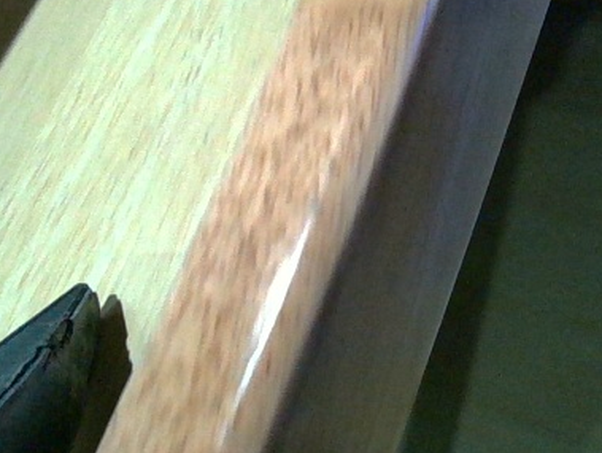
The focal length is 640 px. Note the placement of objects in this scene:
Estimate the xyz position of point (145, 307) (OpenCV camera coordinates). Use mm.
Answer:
(-25, 13, 103)

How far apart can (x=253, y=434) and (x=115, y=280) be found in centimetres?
4.9

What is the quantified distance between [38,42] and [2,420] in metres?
0.095

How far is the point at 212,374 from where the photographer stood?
0.072 meters

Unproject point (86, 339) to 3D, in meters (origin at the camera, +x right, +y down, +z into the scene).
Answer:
(-0.032, 0.017, 0.095)

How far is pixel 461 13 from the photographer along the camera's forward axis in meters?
0.083

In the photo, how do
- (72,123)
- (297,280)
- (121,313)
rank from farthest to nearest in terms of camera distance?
1. (72,123)
2. (121,313)
3. (297,280)

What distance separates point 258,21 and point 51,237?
5.5 centimetres

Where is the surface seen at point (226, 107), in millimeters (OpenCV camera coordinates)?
(-13, -21, 112)

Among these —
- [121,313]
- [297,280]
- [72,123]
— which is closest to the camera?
[297,280]

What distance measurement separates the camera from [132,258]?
0.355 feet

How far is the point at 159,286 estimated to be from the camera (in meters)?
0.104

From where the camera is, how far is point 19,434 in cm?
7.8

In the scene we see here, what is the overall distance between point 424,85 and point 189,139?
4.9 centimetres

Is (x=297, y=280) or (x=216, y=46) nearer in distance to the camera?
(x=297, y=280)

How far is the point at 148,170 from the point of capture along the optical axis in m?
0.114

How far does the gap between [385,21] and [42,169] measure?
8.0 centimetres

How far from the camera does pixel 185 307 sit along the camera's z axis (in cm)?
7.7

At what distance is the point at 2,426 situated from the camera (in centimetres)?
7.4

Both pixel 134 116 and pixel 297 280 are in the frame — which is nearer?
pixel 297 280

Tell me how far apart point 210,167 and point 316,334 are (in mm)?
47

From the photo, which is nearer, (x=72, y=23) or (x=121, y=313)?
(x=121, y=313)

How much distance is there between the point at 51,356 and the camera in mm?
84
